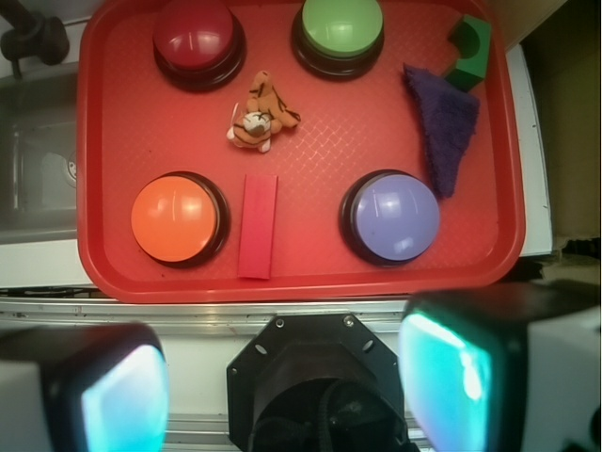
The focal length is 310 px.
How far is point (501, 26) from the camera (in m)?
0.277
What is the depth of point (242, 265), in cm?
28.0
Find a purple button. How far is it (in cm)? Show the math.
Position in the image: (395, 214)
Opposite edges: (341, 217), (439, 217)
Size in the image = 439 - 341 = 98 px
Physical size ~ 8.2 cm
Distance = focal length * physical size / size in the image = 310 * 8.2 / 98 = 25.9 cm
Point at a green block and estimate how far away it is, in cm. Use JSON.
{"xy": [469, 52], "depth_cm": 28.1}
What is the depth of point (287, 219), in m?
0.289
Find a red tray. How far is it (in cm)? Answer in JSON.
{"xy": [104, 272], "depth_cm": 28.0}
